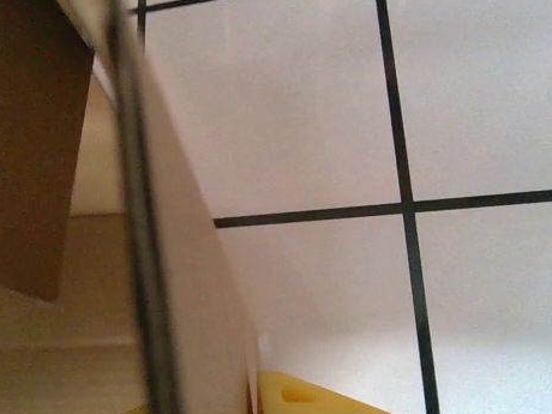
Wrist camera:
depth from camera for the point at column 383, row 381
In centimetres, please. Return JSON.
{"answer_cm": 14.9}

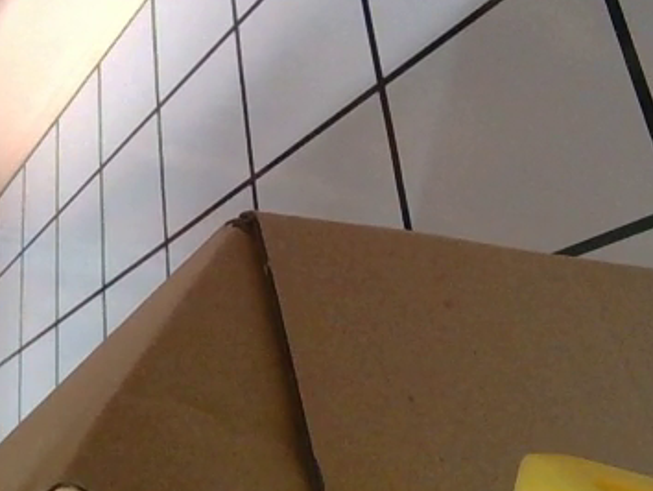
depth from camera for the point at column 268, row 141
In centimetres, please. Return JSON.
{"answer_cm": 38.3}

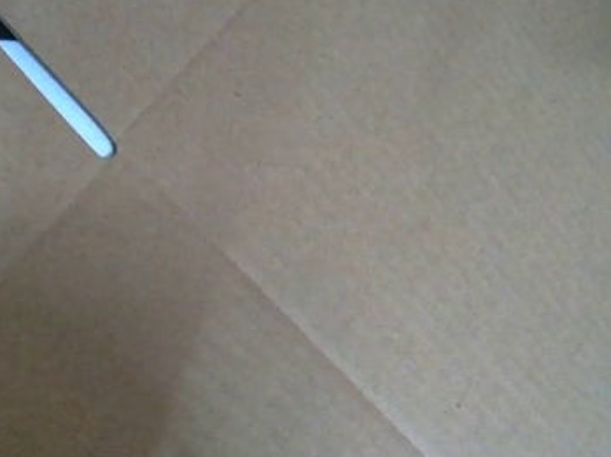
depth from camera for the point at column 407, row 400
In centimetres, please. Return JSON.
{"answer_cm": 13.0}

